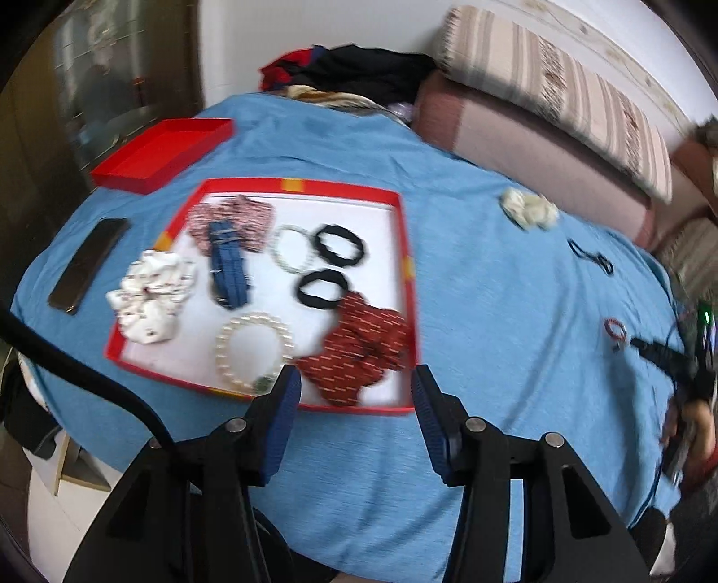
Q1. If I'm looking through this camera, how far away is pixel (358,207)?
A1. ~33.9 centimetres

Q2. If I'm looking through this camera, how far away is pixel (412,414)?
A2. ~20.6 centimetres

Q3. If I'm looking through this camera, how far away is pixel (491,434)?
A3. ~6.9 centimetres

Q4. If I'm looking through this camera, how far away is pixel (456,132)?
A4. ~51.8 centimetres

Q5. If I'm looking through this camera, how far away is pixel (321,204)?
A5. ~33.0 centimetres

Q6. If I'm looking through this camera, how far away is pixel (574,319)?
A6. ~29.6 centimetres

